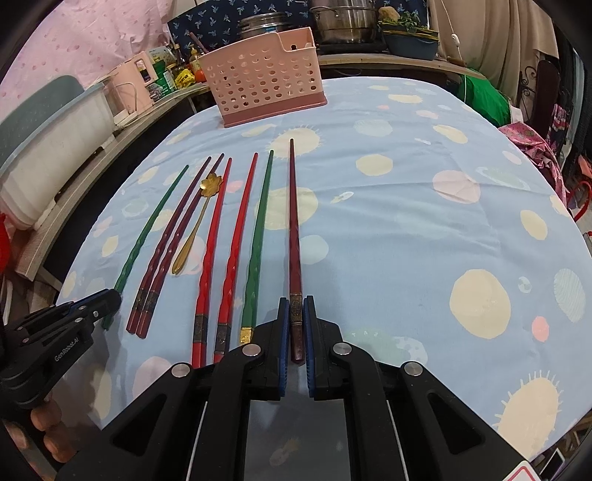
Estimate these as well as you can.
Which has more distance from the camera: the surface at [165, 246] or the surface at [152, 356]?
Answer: surface at [165, 246]
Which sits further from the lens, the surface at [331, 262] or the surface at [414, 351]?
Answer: surface at [331, 262]
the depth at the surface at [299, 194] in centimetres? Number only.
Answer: 19.2
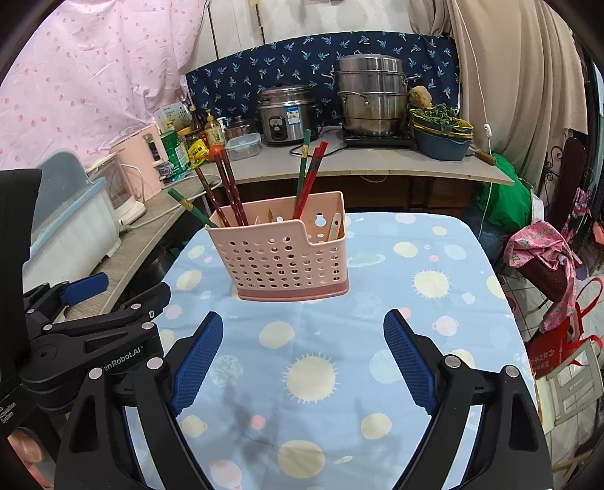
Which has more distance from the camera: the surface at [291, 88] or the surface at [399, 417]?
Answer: surface at [291, 88]
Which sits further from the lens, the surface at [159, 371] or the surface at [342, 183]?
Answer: surface at [342, 183]
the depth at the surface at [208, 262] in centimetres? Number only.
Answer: 47.4
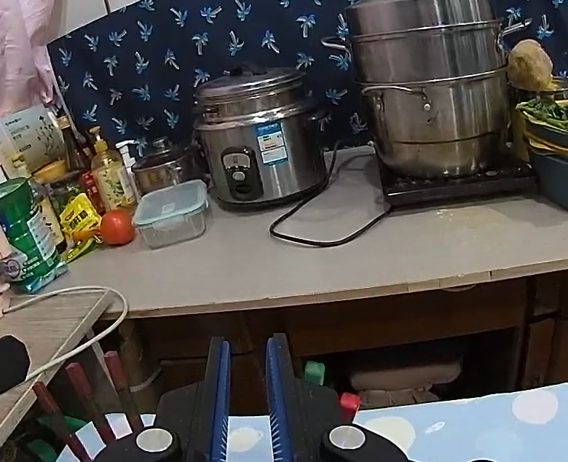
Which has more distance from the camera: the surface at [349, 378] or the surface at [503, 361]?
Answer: surface at [349, 378]
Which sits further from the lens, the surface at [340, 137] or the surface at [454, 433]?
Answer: surface at [340, 137]
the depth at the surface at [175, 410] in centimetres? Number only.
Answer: 9.0
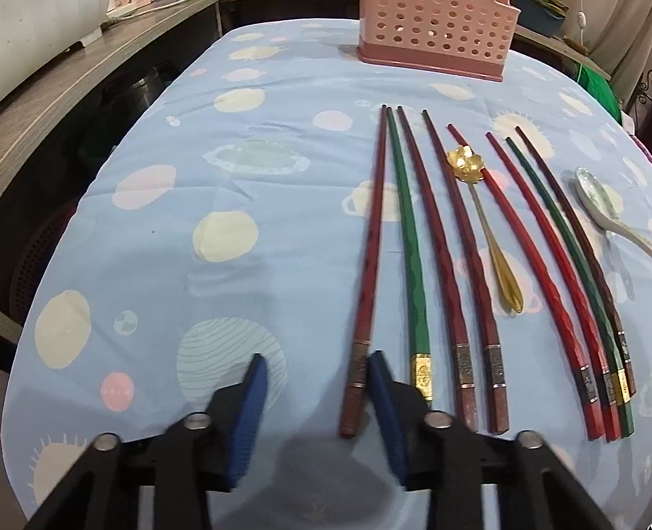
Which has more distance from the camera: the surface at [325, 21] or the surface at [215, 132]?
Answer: surface at [325, 21]
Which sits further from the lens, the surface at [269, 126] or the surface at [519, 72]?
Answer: surface at [519, 72]
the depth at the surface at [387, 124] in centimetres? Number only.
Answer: 22.2
